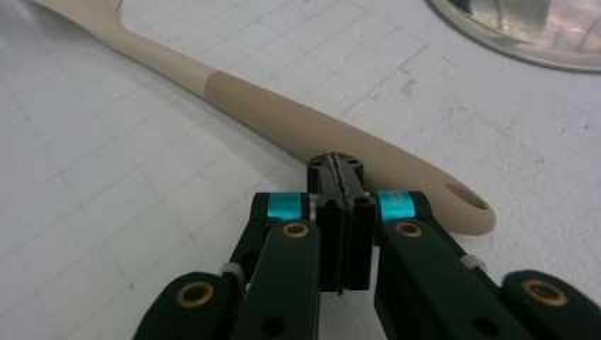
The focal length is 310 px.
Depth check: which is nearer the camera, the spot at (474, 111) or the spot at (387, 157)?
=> the spot at (387, 157)
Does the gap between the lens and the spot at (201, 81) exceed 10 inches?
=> no
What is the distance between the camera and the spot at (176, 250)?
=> 4.2 inches
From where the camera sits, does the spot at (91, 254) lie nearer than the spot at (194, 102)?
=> yes
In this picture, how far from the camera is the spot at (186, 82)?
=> 5.5 inches
